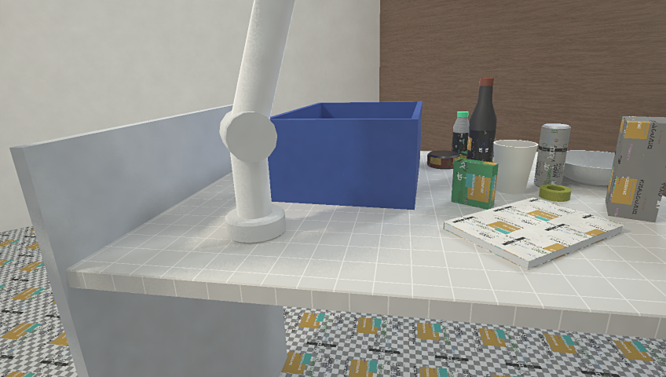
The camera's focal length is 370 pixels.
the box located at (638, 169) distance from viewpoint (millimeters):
600
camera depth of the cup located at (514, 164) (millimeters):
740
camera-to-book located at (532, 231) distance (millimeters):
559
